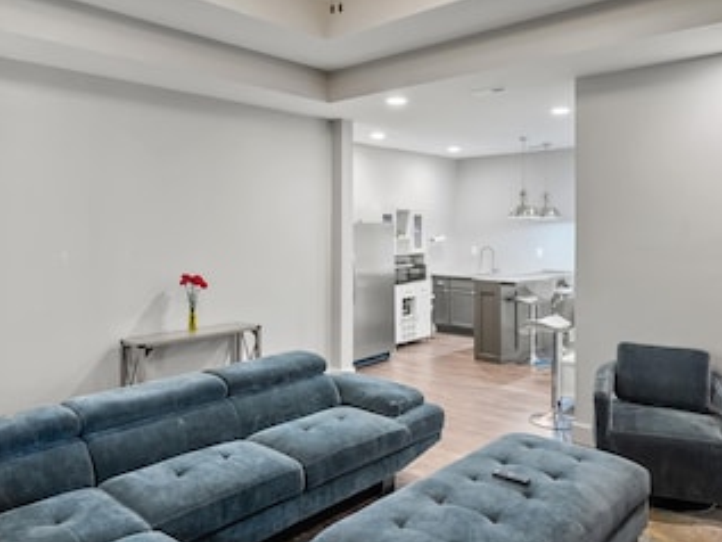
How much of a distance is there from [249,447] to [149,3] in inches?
97.2

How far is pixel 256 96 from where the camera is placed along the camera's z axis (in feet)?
15.4

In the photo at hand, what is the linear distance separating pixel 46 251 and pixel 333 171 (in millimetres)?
2708

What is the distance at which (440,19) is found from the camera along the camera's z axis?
353 centimetres

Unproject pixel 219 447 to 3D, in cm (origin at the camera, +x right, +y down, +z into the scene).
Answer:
(-69, 86, 309)

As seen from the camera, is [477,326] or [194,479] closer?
[194,479]

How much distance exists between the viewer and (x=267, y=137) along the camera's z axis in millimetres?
5275

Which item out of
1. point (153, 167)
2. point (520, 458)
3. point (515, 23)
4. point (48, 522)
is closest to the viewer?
point (48, 522)

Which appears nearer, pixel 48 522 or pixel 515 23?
pixel 48 522

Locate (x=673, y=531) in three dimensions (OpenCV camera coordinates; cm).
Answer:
(158, 131, 312)

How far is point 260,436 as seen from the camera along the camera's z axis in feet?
10.6

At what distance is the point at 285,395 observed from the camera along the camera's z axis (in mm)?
3623

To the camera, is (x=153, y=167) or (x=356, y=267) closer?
(x=153, y=167)

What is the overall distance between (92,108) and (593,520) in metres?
3.84

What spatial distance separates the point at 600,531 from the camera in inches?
92.9

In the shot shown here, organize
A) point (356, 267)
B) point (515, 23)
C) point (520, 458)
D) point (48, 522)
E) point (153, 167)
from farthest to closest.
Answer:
1. point (356, 267)
2. point (153, 167)
3. point (515, 23)
4. point (520, 458)
5. point (48, 522)

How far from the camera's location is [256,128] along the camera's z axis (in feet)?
17.0

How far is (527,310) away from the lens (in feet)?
22.9

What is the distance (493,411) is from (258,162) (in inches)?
114

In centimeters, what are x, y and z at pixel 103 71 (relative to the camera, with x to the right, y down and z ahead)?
(-170, -134, 398)

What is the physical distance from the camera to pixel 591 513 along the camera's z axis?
237cm

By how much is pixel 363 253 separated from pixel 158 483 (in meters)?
4.34

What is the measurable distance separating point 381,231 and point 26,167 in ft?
12.9
